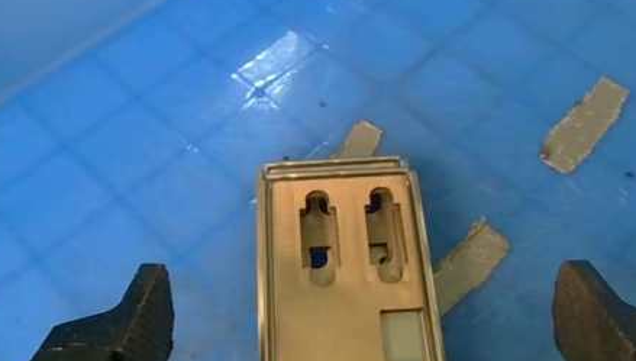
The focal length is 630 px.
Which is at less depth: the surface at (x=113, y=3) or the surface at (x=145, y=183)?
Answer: the surface at (x=145, y=183)
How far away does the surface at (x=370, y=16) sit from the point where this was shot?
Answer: 26.6 centimetres
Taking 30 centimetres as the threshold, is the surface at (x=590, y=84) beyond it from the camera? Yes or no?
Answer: no
